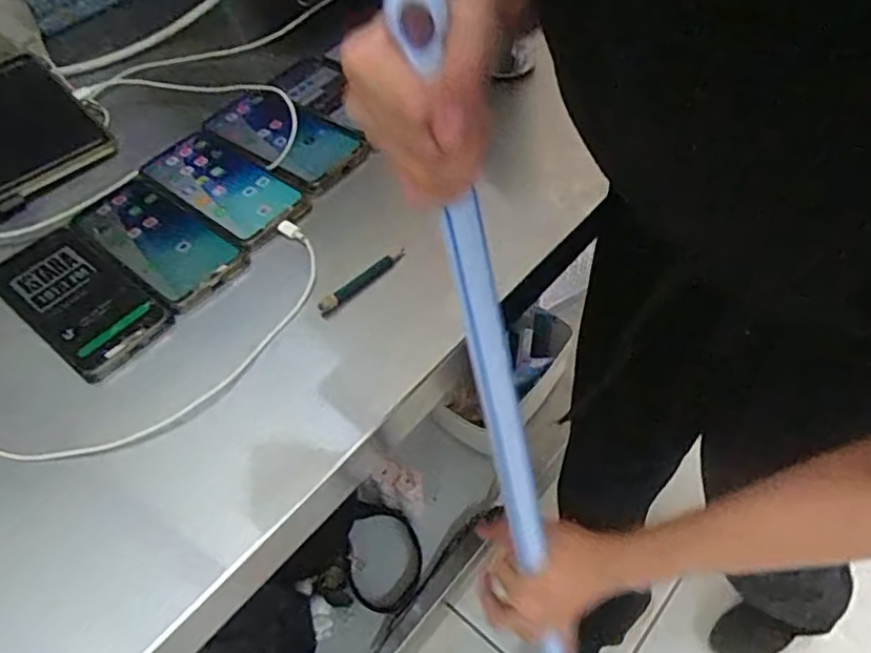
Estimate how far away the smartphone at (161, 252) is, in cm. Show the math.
Edge pixels: (108, 195), (221, 286)
Real span across the line of sight ~ 12.5 cm
Apparent span = sqrt((221 - 108)**2 + (286 - 195)**2) = 145 px
Focal length ~ 630 px
Distance from the camera = focal length * real span / apparent span = 630 * 12.5 / 145 = 54.3 cm
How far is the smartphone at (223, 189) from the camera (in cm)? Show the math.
Edge pixels: (140, 170), (307, 209)
Real span across the line of sight ~ 15.8 cm
Apparent span = sqrt((307 - 140)**2 + (209 - 170)**2) = 171 px
Distance from the camera = focal length * real span / apparent span = 630 * 15.8 / 171 = 58.2 cm
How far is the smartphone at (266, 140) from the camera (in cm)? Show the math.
Edge pixels: (233, 100), (350, 172)
Real span across the line of sight ~ 13.4 cm
Apparent span = sqrt((350 - 233)**2 + (172 - 100)**2) = 137 px
Distance from the camera = focal length * real span / apparent span = 630 * 13.4 / 137 = 61.6 cm
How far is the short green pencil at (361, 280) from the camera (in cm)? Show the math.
Edge pixels: (319, 313), (404, 253)
Real span across the line of sight ~ 8.2 cm
Apparent span = sqrt((404 - 319)**2 + (313 - 253)**2) = 104 px
Distance from the camera = focal length * real span / apparent span = 630 * 8.2 / 104 = 49.7 cm
